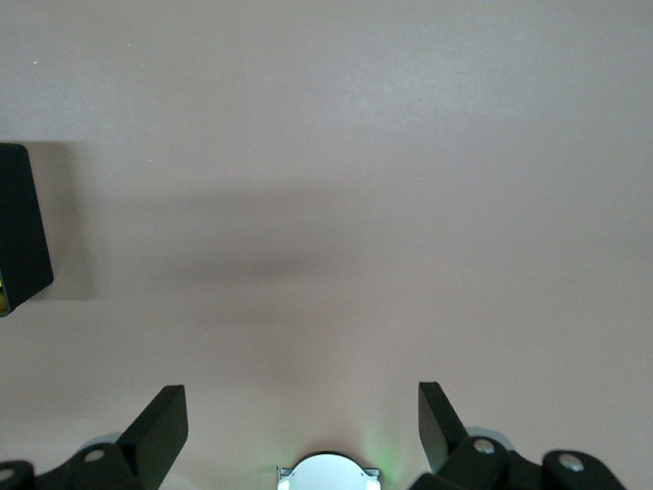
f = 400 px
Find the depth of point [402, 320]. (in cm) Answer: The camera is 63.2cm from point [402, 320].
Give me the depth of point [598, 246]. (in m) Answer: 0.583m.
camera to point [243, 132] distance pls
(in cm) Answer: About 56.3cm from the camera.
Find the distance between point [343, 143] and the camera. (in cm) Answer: It's about 56.0cm away.
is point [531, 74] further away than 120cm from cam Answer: no
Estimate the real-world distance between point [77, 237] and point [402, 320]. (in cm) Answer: It comes to 53.4cm.
